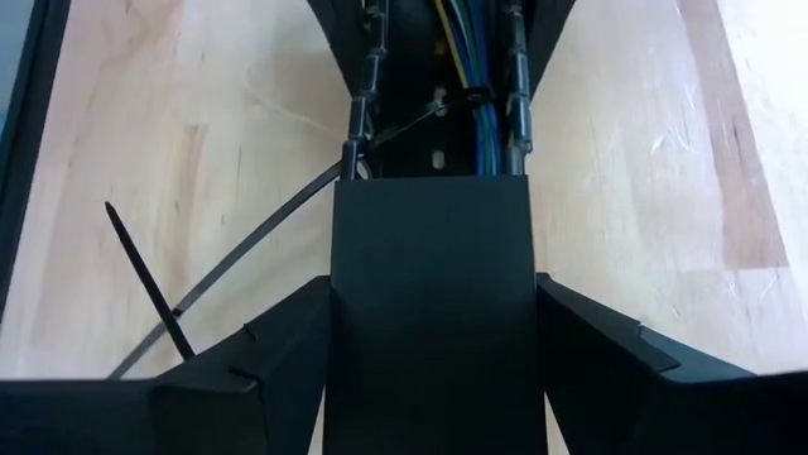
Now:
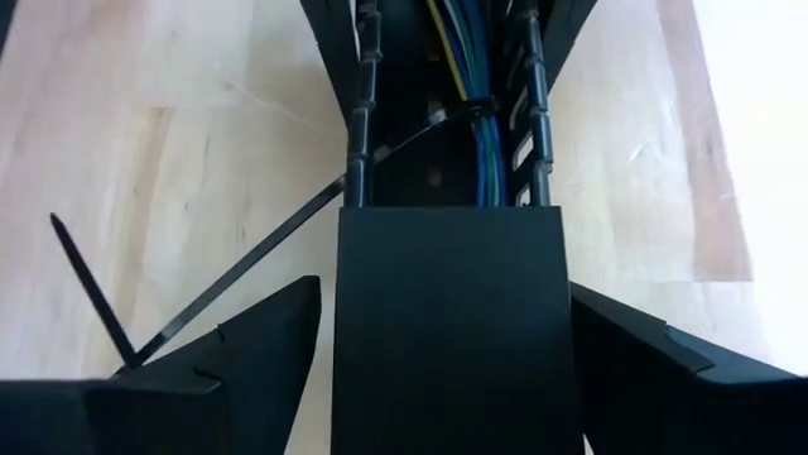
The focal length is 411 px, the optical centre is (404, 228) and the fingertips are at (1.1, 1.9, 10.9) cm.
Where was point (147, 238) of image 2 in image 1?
[189, 250]
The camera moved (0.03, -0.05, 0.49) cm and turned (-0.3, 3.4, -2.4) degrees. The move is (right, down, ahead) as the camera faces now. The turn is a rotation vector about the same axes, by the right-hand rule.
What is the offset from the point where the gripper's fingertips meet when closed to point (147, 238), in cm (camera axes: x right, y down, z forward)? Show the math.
Match in image 1: (189, 250)
Lens distortion: small
With the camera's turn undone = (189, 250) rotated by (0.3, -3.4, 2.4) degrees = (156, 239)
Parallax in x = 156 - 147 = 9 px, too small to triangulate
Estimated depth ≈ 14.0 cm
Right of the camera ≈ -8.9 cm
Down from the camera ≈ 0.3 cm
Offset = (right, down, depth) - fingertips = (-8.9, 0.3, 14.0) - (1.1, 1.9, 10.9) = (-10.0, -1.6, 3.1) cm
Between the fingers? no
